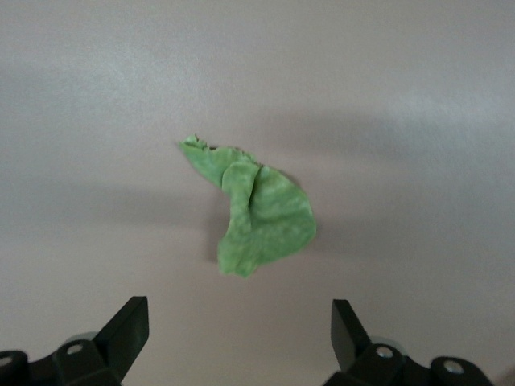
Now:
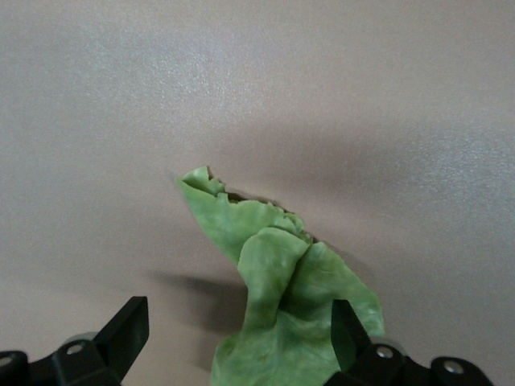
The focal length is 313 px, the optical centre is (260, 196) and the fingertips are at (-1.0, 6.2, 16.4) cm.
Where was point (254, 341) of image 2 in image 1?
[238, 225]
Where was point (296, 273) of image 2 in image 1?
[255, 185]
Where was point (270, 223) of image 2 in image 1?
[236, 159]
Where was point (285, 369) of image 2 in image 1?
[258, 240]
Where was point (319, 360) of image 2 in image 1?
[276, 231]
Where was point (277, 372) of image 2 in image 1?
[254, 242]
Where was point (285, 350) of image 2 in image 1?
[256, 228]
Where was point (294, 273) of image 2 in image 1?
[254, 185]
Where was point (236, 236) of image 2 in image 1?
[217, 170]
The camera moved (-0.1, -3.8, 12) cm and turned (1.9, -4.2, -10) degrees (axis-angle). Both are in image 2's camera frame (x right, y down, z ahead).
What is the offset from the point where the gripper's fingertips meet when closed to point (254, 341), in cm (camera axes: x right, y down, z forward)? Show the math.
Match in image 1: (238, 225)
Lens distortion: small
Without the rotation = (238, 225) rotated by (-1.9, 4.2, 10) degrees = (255, 233)
Parallax in y = 233 - 341 = -108 px
Pixels from centre = 233 - 196 = 37 px
Depth = (focal length * move down - pixels from centre * move ahead) / parallax = (313 * (-3.8) - 37 * 12) / (-108) = (-1189.4 - 444) / (-108) = -1633.4 / (-108) = 15.1 cm
Right of the camera = (x - centre x) * depth / focal length = (254 - 260) * 15.1 / 313 = -0.3 cm
Down from the camera = (y - centre y) * depth / focal length = (341 - 196) * 15.1 / 313 = 7.0 cm
From the fingertips = (right, down, depth) - fingertips = (-0.3, 7.0, 15.1) - (-1.0, 6.2, 16.4) = (0.7, 0.8, -1.3) cm
Would closing now pinch that exact spot? yes
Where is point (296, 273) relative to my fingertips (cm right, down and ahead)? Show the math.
Match in image 1: (255, 185)
Lens distortion: small
Without the rotation = (255, 185) rotated by (-1.9, 4.2, 10) degrees = (279, 197)
Parallax in y = 197 - 273 = -76 px
Pixels from centre = 197 - 196 = 1 px
Depth = (focal length * move down - pixels from centre * move ahead) / parallax = (313 * (-3.8) - 1 * 12) / (-76) = (-1189.4 - 12) / (-76) = -1201.4 / (-76) = 15.8 cm
Right of the camera = (x - centre x) * depth / focal length = (296 - 260) * 15.8 / 313 = 1.8 cm
Down from the camera = (y - centre y) * depth / focal length = (273 - 196) * 15.8 / 313 = 3.9 cm
From the fingertips = (right, down, depth) - fingertips = (1.8, 3.9, 15.8) - (-1.0, 6.2, 16.4) = (2.8, -2.3, -0.6) cm
Would closing now pinch that exact spot? no
